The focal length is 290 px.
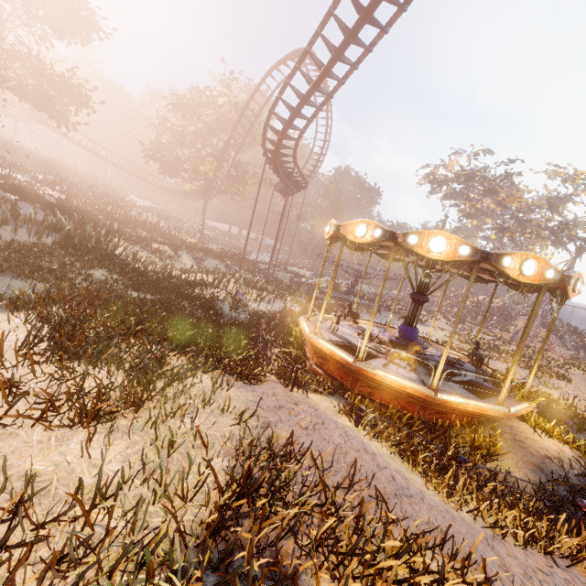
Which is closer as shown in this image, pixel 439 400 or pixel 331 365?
pixel 439 400

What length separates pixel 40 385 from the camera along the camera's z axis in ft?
12.1

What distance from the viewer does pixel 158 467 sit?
3201mm

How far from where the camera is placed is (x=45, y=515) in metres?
2.41

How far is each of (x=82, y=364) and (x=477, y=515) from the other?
663 centimetres

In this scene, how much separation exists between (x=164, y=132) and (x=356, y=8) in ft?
117

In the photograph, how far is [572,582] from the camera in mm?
4012

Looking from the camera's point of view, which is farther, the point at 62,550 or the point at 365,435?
the point at 365,435

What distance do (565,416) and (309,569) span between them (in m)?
11.7

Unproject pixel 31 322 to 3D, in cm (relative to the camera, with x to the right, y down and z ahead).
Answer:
(-495, 56, 555)

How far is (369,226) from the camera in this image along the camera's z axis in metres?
7.98

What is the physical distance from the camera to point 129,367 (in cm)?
469

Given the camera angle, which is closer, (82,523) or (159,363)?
(82,523)

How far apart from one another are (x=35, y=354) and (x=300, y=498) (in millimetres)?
4338

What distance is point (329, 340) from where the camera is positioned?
9.88m

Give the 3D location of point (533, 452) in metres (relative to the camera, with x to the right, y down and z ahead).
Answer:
(5.66, 3.76, 6.89)

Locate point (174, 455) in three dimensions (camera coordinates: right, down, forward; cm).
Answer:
(-139, 191, 344)

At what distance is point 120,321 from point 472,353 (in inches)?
476

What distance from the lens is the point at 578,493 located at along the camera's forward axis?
606cm

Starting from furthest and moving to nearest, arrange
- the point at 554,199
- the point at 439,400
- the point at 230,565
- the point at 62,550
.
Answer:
the point at 554,199 → the point at 439,400 → the point at 230,565 → the point at 62,550

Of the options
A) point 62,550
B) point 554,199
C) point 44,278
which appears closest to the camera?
point 62,550

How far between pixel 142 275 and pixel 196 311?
17.6 feet

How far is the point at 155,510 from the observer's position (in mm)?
2719
